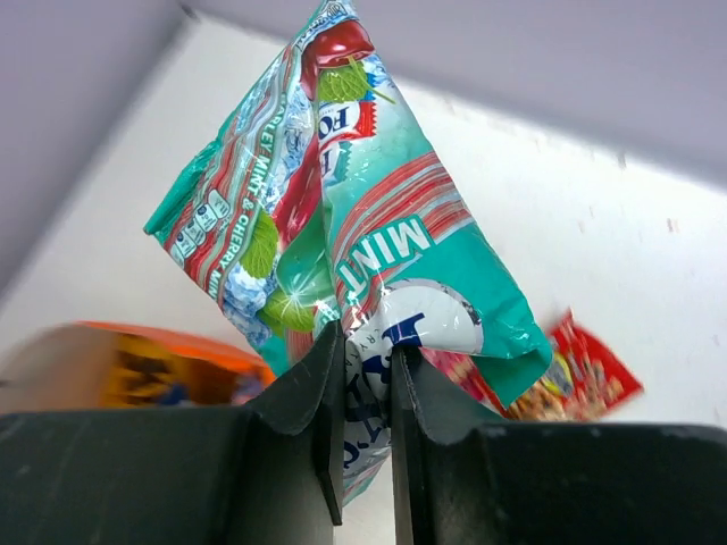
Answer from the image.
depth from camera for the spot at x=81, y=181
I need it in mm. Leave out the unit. 624
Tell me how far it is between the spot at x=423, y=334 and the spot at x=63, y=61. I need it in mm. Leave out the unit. 684
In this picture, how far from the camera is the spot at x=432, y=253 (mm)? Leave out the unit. 123
